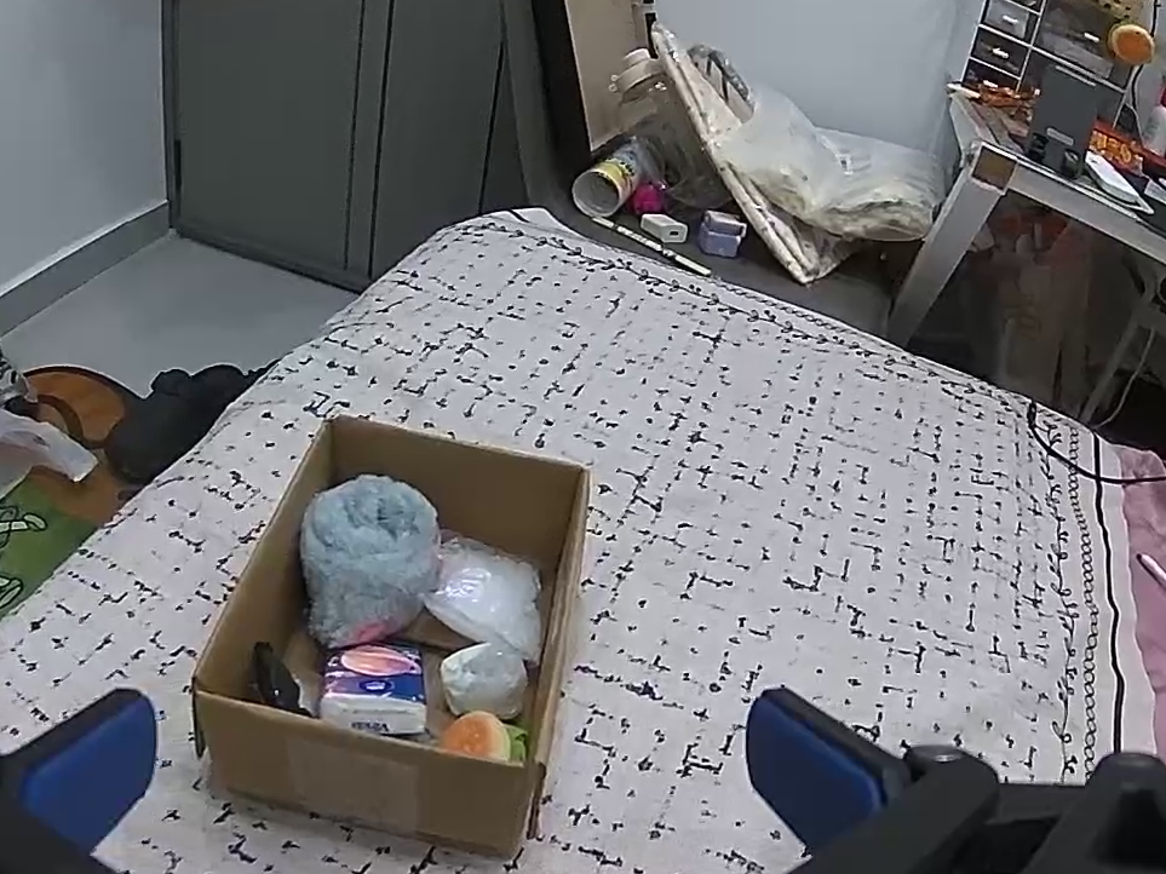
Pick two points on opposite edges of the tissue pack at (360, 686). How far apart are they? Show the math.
Physical size ≈ 5.1 cm
Edges: (322, 682), (425, 695)
Apparent size = √((425 - 322)² + (695 - 682)²) = 104 px
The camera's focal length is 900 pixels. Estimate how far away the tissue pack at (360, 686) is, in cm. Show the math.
Depth = focal length · physical size / apparent size = 900 · 5.1 / 104 = 44.1 cm
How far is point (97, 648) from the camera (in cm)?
47.8
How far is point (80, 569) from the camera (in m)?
0.517
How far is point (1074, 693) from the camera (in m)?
0.499
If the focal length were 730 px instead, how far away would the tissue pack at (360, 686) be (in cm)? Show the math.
Depth = focal length · physical size / apparent size = 730 · 5.1 / 104 = 35.8 cm
